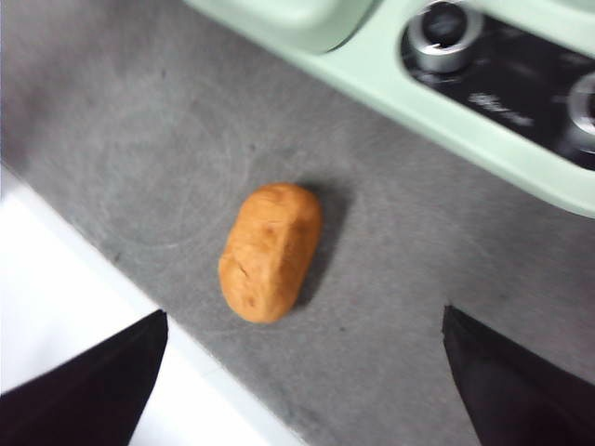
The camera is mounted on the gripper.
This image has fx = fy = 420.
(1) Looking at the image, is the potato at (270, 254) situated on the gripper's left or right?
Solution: Left.
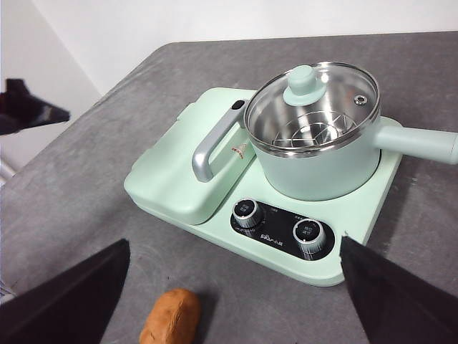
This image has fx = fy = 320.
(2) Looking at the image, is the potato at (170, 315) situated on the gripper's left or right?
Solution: Left.
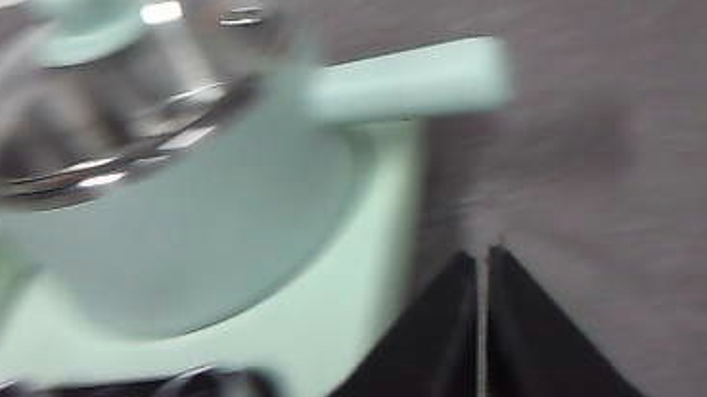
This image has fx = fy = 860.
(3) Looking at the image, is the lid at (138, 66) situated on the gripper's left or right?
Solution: Left.
